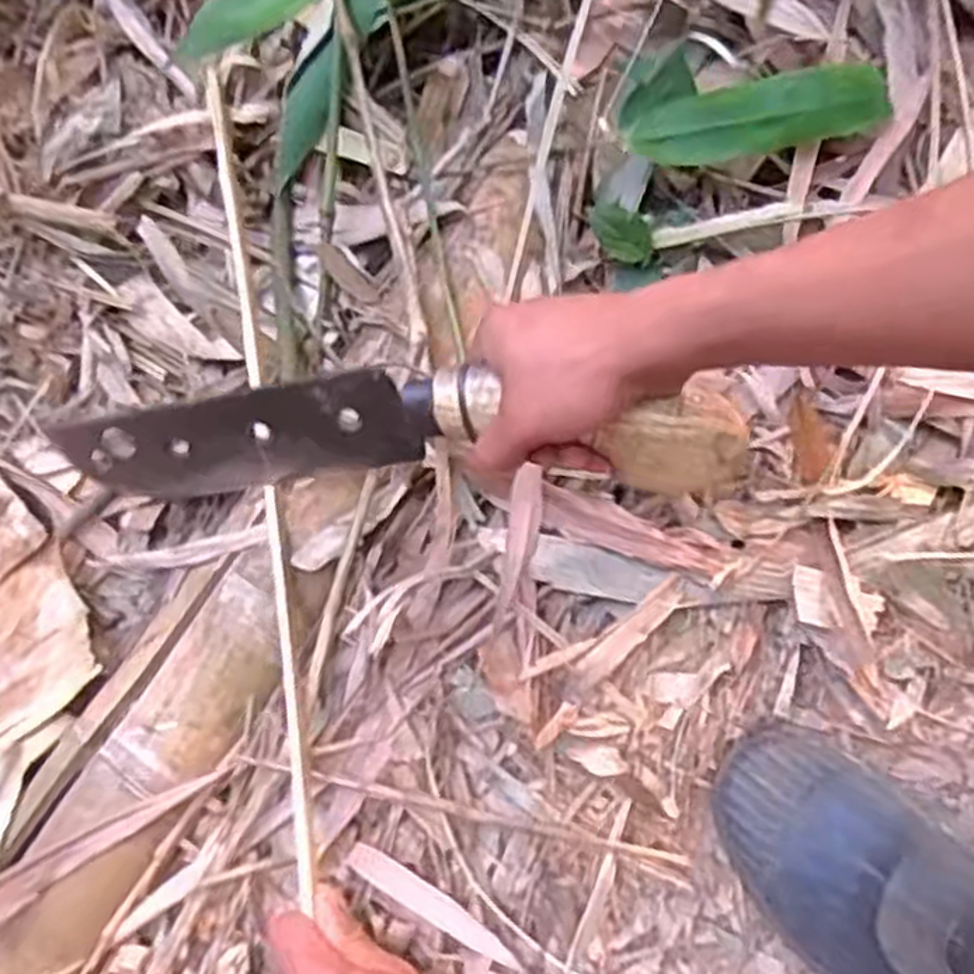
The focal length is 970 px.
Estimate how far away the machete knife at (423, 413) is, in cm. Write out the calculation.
Edges: (48, 435), (750, 430)
Actual size parallel to the image plane ≈ 38.2 cm
Size in pixels = √((750 - 48)² + (435 - 430)²) = 702 px
Distance = focal length · actual size / size in pixels = 970 · 38.2 / 702 = 52.8 cm
